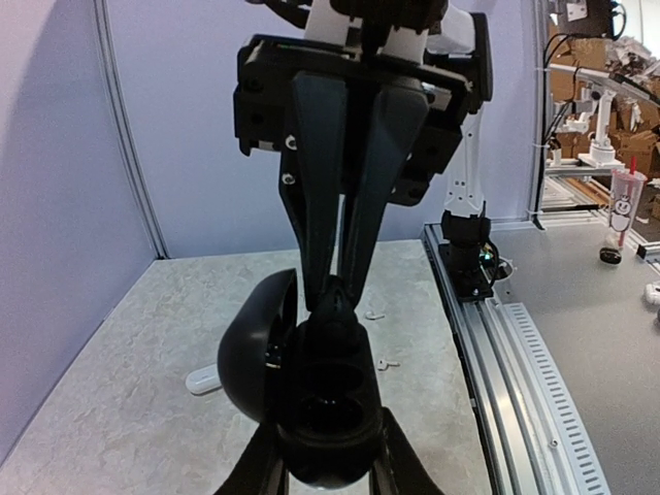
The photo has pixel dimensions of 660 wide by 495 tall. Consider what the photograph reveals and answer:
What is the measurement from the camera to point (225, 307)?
66.3 cm

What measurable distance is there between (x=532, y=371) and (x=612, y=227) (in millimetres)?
465

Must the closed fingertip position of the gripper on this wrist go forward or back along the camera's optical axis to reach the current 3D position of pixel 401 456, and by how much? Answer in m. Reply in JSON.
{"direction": "back", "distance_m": 0.023}

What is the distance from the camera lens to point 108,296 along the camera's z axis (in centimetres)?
71.6

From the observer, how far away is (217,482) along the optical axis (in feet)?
1.123

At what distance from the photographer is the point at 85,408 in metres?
0.441

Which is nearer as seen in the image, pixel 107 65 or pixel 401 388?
pixel 401 388

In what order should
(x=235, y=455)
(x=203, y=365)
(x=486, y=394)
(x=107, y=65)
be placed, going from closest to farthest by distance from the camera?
(x=235, y=455) < (x=486, y=394) < (x=203, y=365) < (x=107, y=65)

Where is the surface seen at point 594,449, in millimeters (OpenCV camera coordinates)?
(321, 248, 287)

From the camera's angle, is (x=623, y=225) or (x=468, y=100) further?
(x=623, y=225)

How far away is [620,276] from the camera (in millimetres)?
546

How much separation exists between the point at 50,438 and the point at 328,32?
0.649 m

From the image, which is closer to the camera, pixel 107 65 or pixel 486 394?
pixel 486 394

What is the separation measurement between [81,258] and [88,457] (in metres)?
0.436

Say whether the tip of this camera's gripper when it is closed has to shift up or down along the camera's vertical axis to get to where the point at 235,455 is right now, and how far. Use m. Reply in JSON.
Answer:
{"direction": "down", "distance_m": 0.214}

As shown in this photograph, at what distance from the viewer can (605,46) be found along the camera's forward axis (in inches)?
97.90

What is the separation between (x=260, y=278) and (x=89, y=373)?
407 millimetres

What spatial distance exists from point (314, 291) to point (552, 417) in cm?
43.1

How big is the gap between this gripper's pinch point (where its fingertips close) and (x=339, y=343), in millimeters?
25

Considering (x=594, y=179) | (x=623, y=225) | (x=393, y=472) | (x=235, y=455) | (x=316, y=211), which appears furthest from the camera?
(x=594, y=179)

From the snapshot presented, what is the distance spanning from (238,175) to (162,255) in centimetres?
35.0

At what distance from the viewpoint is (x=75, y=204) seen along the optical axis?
62.9 cm

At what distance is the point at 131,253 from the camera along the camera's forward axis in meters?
0.822

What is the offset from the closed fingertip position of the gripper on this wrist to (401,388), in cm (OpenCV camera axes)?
(10.1, 14.6, 35.3)

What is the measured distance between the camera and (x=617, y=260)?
1.909 ft

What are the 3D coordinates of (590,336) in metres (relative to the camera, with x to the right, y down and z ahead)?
(0.423, 0.151, 0.443)

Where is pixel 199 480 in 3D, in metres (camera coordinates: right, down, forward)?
(-0.156, 0.290, 0.344)
